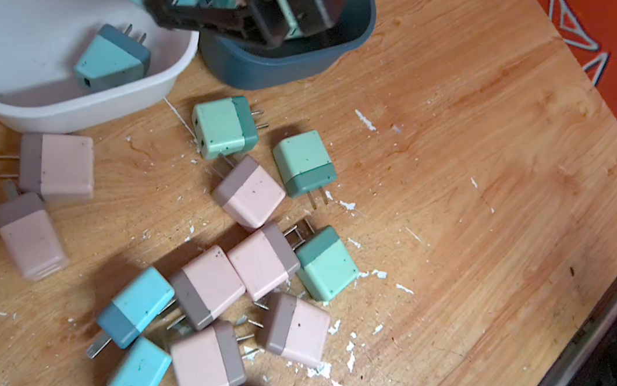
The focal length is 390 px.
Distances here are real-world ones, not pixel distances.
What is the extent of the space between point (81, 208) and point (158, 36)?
15.0 centimetres

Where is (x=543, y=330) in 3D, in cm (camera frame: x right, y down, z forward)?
(23.4, 13.1, 43.3)

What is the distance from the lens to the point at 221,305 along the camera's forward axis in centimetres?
27.2

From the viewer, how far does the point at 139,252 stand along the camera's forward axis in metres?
0.280

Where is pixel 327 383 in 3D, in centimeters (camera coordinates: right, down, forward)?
(1.4, 14.3, 31.9)

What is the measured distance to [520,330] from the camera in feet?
1.380

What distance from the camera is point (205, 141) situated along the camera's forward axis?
0.989 feet

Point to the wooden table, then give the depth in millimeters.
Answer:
(481, 152), 466 millimeters

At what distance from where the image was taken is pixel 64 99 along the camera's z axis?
0.919ft

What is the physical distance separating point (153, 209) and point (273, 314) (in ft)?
0.389

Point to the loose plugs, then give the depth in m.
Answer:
(208, 286), 0.271 m

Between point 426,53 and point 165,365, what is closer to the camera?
point 165,365

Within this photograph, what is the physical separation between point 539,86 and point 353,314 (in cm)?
39.5

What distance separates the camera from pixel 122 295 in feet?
0.768

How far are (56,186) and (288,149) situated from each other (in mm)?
177

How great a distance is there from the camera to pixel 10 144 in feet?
0.848

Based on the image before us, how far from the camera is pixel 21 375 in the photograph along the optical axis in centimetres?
23.0

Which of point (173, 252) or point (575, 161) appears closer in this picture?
point (173, 252)

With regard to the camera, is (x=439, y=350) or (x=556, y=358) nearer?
(x=439, y=350)
